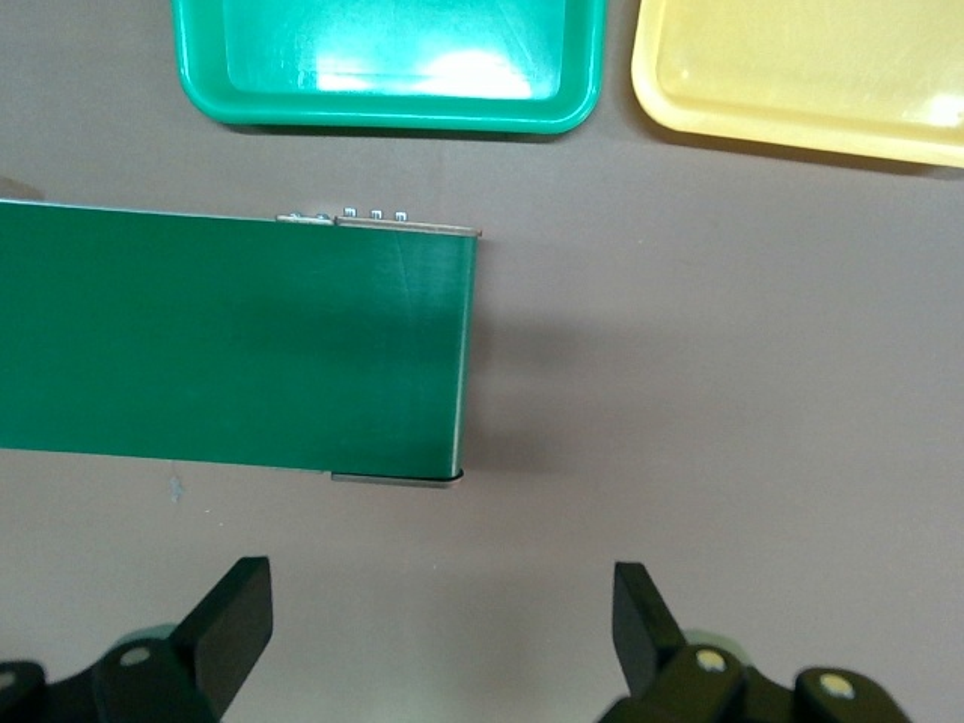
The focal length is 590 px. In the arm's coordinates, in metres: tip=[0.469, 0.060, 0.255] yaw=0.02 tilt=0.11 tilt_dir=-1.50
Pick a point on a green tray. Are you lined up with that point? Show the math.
Green tray: pixel (430, 64)
Spot straight below the gripper: (462, 389)
Error right in the image ≈ -0.017 m
Error up in the image ≈ 0.197 m
Image right, in the arm's axes = (cos(yaw), sin(yaw)) = (cos(0.02), sin(0.02)) = (1.000, 0.020)
Image up, in the arm's axes = (-sin(yaw), cos(yaw)) = (-0.020, 1.000)
Move = error right · image right + error up · image up = -0.017 · (1.000, 0.020) + 0.197 · (-0.020, 1.000) = (-0.021, 0.197) m
Target = tip + move = (0.469, 0.060) + (-0.021, 0.197) = (0.448, 0.257) m
Distance to move = √((-0.021)² + 0.197²) = 0.198 m
Lined up (within 0.02 m)? 0.198 ≥ 0.02, so no
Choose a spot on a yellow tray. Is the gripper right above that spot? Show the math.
Yellow tray: pixel (848, 76)
Spot straight below the gripper: (462, 389)
Error right in the image ≈ 0.250 m
Error up in the image ≈ 0.187 m
Image right, in the arm's axes = (cos(yaw), sin(yaw)) = (cos(0.02), sin(0.02)) = (1.000, 0.020)
Image up, in the arm's axes = (-sin(yaw), cos(yaw)) = (-0.020, 1.000)
Move = error right · image right + error up · image up = 0.250 · (1.000, 0.020) + 0.187 · (-0.020, 1.000) = (0.246, 0.192) m
Target = tip + move = (0.469, 0.060) + (0.246, 0.192) = (0.715, 0.252) m
Distance to move = √(0.246² + 0.192²) = 0.312 m
Lined up (within 0.02 m)? 0.312 ≥ 0.02, so no
